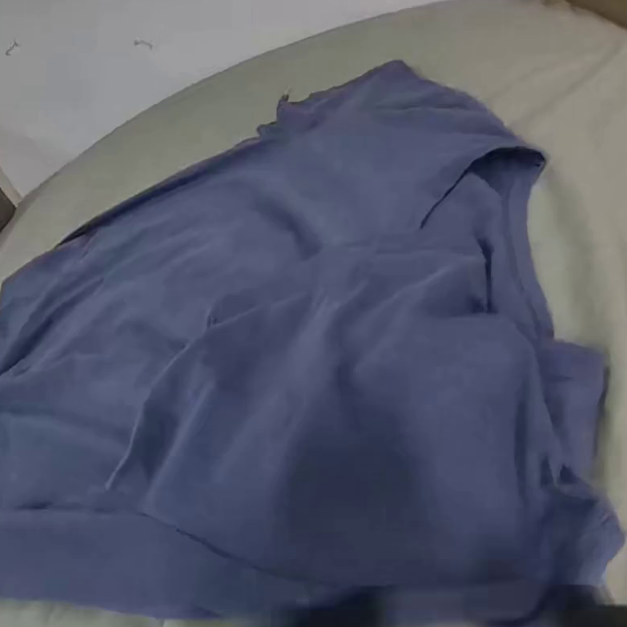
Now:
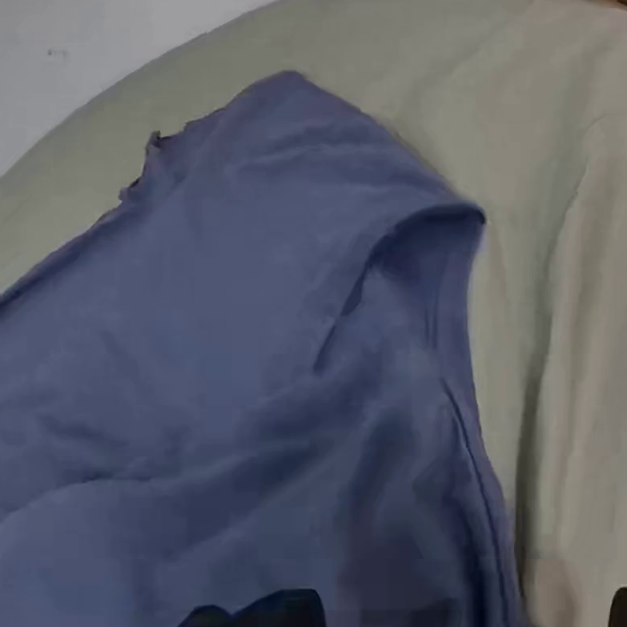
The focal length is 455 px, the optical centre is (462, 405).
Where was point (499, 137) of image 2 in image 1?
[616, 164]
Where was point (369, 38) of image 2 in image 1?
[476, 66]
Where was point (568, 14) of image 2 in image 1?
out of view
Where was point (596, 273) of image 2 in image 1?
out of view
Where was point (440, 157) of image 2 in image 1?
[568, 175]
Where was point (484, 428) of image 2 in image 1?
out of view
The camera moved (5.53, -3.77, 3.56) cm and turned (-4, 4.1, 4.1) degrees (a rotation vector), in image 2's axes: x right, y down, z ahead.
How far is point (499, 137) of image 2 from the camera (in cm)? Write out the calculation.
In image 1: (616, 164)
Lens distortion: too large to triangulate
Depth by eye ≈ 24.8 cm
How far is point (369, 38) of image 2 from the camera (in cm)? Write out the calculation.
In image 1: (476, 66)
Lens distortion: too large to triangulate
Depth by eye ≈ 37.8 cm
